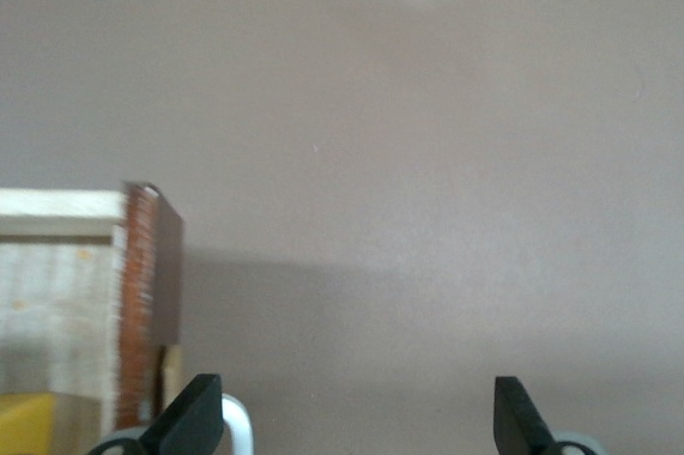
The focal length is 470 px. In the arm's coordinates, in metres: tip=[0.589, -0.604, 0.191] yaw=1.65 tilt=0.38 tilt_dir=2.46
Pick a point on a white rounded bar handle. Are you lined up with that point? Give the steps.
White rounded bar handle: pixel (242, 449)
Spot straight below the gripper: (306, 356)
Gap right in the picture: about -0.044 m
Gap up in the picture: about -0.062 m
Picture right, in the arm's axes = (cos(yaw), sin(yaw)) = (cos(1.65), sin(1.65)) = (-0.079, 0.997)
Picture up, in the arm's axes = (-sin(yaw), cos(yaw)) = (-0.997, -0.079)
Move = gap right * picture right + gap up * picture up = -0.044 * (-0.079, 0.997) + (-0.062) * (-0.997, -0.079) = (0.065, -0.039) m
Goal = tip + move = (0.589, -0.604) + (0.065, -0.039) = (0.654, -0.643) m
Distance to move = sqrt(0.065^2 + (-0.039)^2) = 0.076 m
Lined up (within 0.02 m)? 0.076 >= 0.02, so no
